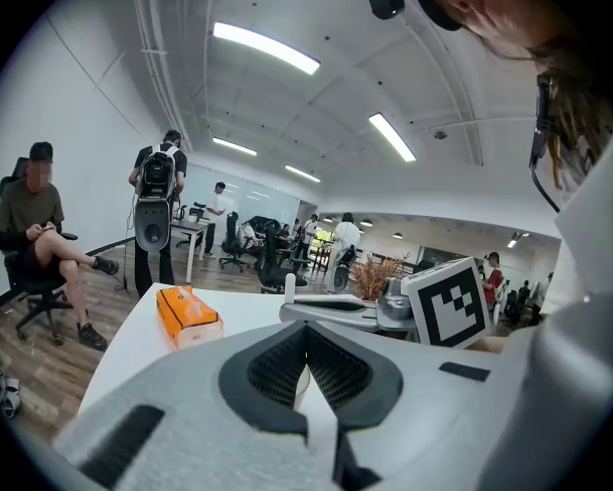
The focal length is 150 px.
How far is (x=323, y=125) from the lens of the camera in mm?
3047

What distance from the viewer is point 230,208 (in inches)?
173.91

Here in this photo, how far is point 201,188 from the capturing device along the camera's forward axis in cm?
389.0

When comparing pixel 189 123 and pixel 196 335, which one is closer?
pixel 196 335

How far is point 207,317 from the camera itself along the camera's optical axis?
224 millimetres

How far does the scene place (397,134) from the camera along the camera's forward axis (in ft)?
5.653

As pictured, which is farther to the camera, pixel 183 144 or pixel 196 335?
pixel 183 144

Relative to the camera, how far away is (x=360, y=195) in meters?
4.581

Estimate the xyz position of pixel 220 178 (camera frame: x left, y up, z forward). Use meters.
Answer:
(2.654, 2.080, 4.140)

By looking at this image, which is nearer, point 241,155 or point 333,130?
point 333,130

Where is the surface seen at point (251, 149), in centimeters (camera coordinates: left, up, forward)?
(142.2, 248.3, 342.5)

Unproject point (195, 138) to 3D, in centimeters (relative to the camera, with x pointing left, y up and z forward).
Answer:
(335.3, 327.1, 343.8)

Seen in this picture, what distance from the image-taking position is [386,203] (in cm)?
384.2

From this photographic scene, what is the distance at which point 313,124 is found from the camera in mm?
3099

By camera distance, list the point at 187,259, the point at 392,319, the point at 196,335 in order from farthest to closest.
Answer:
the point at 187,259 > the point at 196,335 > the point at 392,319

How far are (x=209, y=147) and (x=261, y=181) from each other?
6.542 ft

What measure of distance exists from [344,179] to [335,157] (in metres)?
1.077

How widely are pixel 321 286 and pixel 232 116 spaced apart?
4.902 metres

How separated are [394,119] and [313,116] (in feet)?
5.601

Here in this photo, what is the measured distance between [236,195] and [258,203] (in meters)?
0.767

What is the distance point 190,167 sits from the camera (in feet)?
11.787

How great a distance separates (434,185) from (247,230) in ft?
13.854

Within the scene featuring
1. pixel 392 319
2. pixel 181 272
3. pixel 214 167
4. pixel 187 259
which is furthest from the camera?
pixel 214 167
